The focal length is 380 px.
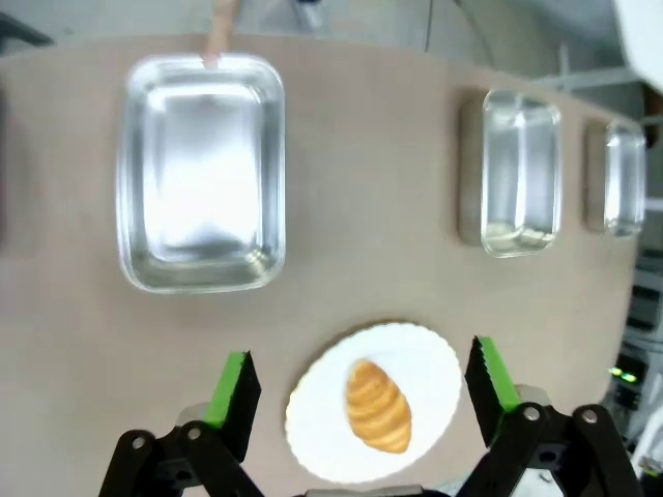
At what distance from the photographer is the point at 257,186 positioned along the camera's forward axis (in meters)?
0.333

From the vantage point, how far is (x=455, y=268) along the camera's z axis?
0.426 metres

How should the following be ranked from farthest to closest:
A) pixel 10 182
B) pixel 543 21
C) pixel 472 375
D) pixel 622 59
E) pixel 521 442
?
pixel 622 59 → pixel 543 21 → pixel 10 182 → pixel 472 375 → pixel 521 442

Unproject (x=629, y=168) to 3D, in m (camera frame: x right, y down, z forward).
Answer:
(0.511, -0.147, 0.487)

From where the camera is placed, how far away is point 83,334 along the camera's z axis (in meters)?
0.303

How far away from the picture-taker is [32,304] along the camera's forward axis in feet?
0.919

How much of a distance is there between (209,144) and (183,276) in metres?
0.118

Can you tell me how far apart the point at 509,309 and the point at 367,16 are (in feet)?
3.954

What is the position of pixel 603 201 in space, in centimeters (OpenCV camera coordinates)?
(40.3, -7.8, 45.1)

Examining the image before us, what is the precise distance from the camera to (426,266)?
41.2 centimetres

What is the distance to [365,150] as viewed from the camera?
1.200ft

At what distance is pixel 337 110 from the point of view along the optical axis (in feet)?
1.146

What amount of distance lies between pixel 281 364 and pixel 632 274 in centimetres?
70.0

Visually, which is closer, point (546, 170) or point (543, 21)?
point (546, 170)

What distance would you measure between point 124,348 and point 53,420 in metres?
0.138

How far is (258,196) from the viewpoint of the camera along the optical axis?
33.5 centimetres

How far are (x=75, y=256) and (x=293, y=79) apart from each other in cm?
26.5

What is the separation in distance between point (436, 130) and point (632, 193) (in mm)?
412

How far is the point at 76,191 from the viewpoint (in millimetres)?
281

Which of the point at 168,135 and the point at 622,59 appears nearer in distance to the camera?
the point at 168,135

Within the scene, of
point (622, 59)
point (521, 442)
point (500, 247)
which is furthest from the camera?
point (622, 59)

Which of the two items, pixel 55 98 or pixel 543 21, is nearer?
pixel 55 98

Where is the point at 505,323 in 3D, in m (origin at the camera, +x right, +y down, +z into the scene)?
(0.237, 0.095, 0.471)
